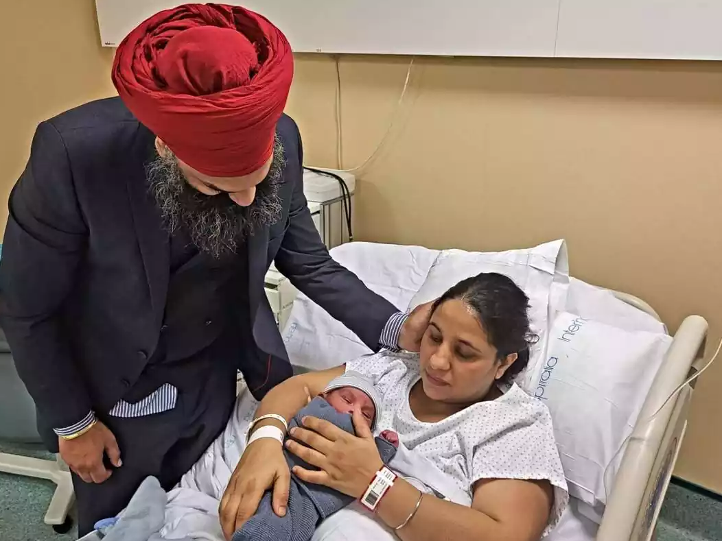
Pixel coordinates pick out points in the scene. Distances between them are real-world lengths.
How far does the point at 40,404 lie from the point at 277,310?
84 centimetres

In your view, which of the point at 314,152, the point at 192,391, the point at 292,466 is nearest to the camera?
the point at 292,466

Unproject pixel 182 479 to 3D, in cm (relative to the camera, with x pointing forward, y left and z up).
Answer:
(139, 38, -45)

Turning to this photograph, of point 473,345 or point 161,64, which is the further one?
point 473,345

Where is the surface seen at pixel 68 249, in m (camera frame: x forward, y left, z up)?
(1.12, 0.51, 0.04)

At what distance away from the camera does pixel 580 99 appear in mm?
1741

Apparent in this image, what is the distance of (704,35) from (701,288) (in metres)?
0.64

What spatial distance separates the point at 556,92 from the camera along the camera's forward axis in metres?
1.77

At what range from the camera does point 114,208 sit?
44.3 inches

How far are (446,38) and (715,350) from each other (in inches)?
44.5

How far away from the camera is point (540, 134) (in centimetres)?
182

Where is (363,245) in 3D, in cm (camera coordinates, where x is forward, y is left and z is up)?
(200, -1, 8)

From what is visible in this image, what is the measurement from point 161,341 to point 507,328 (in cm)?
70

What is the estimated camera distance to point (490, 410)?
1.27 metres

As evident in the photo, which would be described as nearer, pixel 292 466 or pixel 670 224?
pixel 292 466

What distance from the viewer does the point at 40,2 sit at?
8.52 ft

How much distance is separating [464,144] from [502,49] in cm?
30

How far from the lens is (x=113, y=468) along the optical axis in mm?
1366

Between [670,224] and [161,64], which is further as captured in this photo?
[670,224]

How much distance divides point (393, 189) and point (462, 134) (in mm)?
315

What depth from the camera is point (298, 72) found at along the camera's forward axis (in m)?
2.20

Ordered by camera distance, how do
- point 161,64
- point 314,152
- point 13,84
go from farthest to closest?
point 13,84, point 314,152, point 161,64

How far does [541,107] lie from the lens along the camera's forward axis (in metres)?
1.80
